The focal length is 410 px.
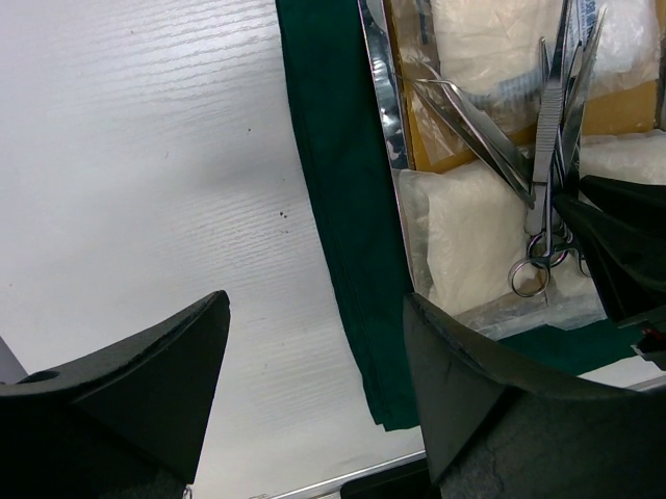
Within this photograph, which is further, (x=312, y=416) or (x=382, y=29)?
(x=312, y=416)

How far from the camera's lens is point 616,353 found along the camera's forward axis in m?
0.322

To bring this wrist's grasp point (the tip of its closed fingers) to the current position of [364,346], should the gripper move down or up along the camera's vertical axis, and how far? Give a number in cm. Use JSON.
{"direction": "down", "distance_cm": 4.6}

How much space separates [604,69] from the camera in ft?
0.726

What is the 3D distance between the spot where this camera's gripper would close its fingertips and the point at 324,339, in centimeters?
13.9

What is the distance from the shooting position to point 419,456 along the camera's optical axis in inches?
13.68

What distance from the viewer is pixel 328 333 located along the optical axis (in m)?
0.281

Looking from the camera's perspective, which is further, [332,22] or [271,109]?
[271,109]

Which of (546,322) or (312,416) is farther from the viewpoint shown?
(312,416)

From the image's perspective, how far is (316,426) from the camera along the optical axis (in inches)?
12.36

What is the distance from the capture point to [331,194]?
23.6 cm

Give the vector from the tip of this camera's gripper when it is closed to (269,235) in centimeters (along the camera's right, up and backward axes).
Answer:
(-3.2, 2.8, -9.7)

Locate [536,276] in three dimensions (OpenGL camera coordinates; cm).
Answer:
(13.6, -1.4, -26.9)

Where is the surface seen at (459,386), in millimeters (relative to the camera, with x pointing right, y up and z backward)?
(27, -28, -86)

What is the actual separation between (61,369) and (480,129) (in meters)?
0.215

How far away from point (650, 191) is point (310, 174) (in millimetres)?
173

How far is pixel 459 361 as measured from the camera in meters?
0.087

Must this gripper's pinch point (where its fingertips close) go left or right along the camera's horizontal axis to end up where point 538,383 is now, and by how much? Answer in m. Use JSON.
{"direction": "right", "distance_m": 0.041}

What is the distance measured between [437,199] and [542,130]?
0.070 m

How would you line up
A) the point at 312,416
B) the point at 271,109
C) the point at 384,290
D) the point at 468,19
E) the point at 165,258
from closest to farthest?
1. the point at 468,19
2. the point at 271,109
3. the point at 165,258
4. the point at 384,290
5. the point at 312,416

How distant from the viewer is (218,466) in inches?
12.40

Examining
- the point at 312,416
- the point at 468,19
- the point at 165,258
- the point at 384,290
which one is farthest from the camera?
the point at 312,416

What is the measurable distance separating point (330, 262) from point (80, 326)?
160 millimetres

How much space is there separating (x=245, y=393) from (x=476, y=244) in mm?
187

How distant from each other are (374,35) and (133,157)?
5.49 inches

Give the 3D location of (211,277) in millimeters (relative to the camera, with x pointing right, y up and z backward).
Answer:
(-73, -14, -251)

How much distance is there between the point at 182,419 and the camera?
104 mm
